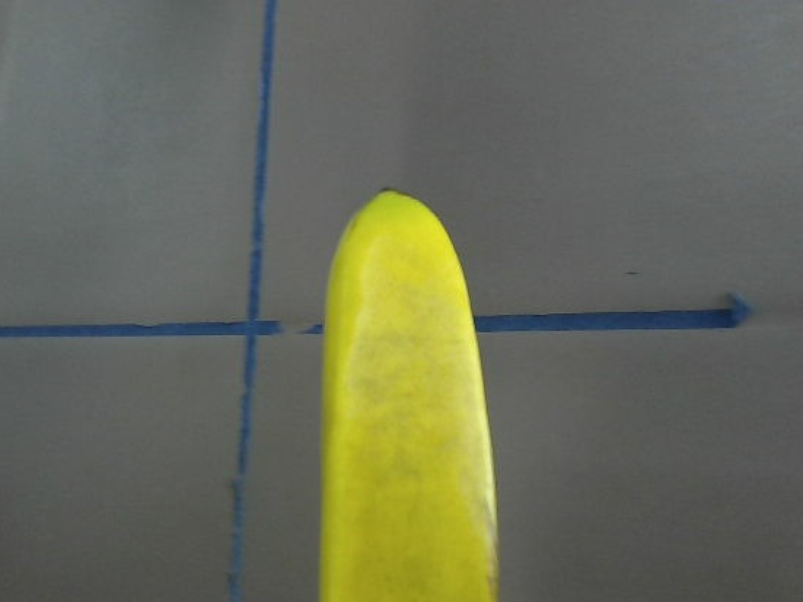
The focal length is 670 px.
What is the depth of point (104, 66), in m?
0.60
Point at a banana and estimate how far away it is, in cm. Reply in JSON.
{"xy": [408, 535], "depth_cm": 11.8}
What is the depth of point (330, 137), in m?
0.48
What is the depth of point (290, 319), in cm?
47.4
